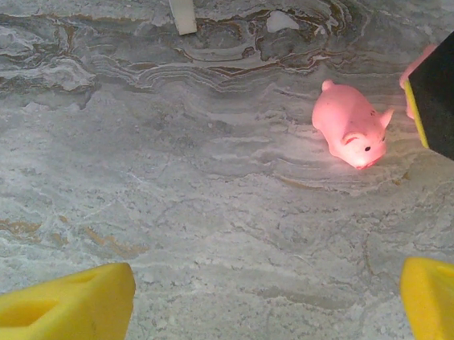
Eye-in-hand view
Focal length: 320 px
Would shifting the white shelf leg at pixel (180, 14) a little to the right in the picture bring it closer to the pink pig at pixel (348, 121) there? yes
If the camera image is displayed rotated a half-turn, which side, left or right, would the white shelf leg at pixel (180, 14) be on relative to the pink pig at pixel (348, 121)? right
